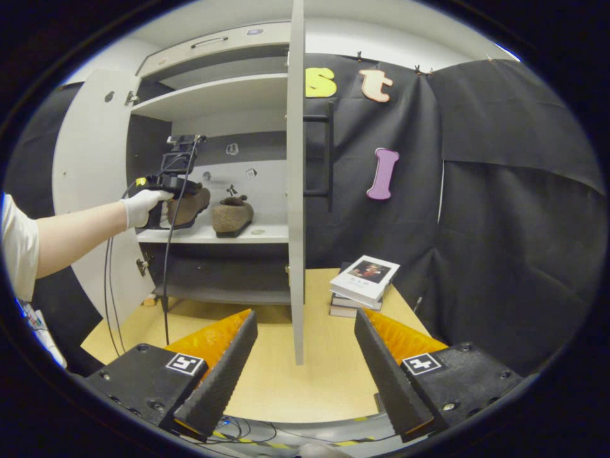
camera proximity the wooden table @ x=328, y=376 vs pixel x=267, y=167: wooden table @ x=328, y=376
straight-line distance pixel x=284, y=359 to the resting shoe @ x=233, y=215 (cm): 43.8
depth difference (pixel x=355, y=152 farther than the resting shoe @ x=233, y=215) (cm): 43.0
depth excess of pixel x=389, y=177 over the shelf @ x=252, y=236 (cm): 44.3
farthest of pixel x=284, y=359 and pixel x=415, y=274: pixel x=415, y=274
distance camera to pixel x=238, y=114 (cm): 60.2
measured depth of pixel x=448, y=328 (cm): 83.1
